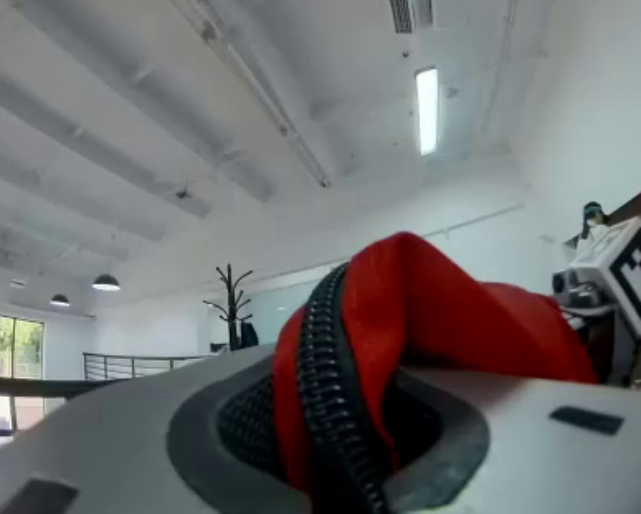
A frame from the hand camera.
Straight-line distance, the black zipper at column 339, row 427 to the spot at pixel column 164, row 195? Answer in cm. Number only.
472
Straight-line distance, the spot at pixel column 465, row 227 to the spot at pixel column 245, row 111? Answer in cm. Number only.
336
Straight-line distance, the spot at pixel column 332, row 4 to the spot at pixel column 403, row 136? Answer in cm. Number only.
208
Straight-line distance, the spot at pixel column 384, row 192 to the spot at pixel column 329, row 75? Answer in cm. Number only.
203
